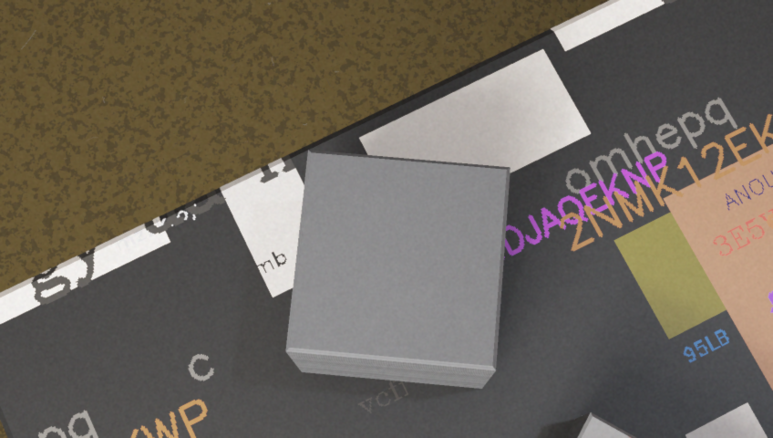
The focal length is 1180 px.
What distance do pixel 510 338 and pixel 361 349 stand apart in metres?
0.06

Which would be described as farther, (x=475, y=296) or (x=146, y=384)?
(x=146, y=384)

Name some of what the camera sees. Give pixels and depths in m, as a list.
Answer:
- cube (399,269): 0.283 m

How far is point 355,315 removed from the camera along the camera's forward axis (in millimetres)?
280

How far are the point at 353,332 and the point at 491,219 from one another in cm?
4.3

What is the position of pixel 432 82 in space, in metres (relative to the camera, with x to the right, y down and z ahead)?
(0.043, -0.126, 1.096)

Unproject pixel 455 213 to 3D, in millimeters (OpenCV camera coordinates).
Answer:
(17, -1, 286)

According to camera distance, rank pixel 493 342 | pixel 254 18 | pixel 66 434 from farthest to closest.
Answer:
pixel 254 18 > pixel 66 434 > pixel 493 342

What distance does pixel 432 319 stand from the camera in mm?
280

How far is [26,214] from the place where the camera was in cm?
107.1

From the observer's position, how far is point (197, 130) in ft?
3.57

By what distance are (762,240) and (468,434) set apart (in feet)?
0.33

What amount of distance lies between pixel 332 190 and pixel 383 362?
0.142 feet

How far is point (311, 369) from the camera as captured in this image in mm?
315

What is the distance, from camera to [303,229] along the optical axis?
28.5cm

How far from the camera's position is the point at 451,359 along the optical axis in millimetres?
278

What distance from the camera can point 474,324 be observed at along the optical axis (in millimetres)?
280

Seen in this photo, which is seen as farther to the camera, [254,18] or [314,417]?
[254,18]
